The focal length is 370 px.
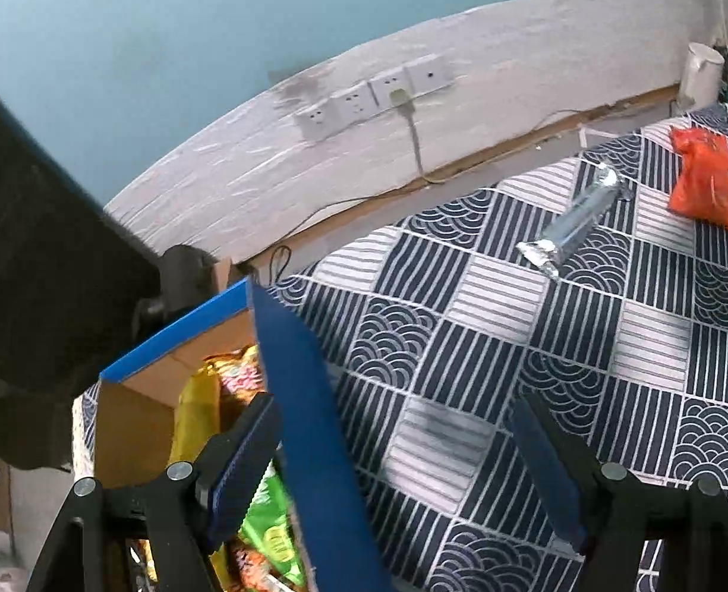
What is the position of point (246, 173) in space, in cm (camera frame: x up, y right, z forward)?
(27.6, -26.9, 76.9)

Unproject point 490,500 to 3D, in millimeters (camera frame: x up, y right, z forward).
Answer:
(-141, 84, 212)

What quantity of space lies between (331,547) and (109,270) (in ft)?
2.563

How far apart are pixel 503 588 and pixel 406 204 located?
33.41 inches

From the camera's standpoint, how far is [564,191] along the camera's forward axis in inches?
12.59

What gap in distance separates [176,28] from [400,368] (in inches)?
26.95

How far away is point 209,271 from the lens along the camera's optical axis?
0.874 meters

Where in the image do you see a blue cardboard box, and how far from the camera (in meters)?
[309,434], 0.226 meters

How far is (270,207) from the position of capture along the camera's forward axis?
85.9cm

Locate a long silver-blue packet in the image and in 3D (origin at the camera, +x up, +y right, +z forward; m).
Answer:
[573,220], at (0.068, 0.184, 0.280)

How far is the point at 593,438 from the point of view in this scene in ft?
0.714

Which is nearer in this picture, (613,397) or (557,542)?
(557,542)

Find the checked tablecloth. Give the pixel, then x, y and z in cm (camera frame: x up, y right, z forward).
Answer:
(517, 345), at (-4.0, 12.3, 27.4)

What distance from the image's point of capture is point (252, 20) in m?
0.501

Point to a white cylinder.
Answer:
(701, 72)

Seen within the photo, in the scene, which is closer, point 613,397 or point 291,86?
point 613,397

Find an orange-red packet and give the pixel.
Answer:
[707, 179]

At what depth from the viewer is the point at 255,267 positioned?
984 millimetres

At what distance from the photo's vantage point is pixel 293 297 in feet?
1.232

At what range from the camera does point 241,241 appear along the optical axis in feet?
3.006

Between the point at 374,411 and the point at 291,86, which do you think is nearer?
the point at 374,411

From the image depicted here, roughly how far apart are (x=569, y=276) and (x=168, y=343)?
365 millimetres
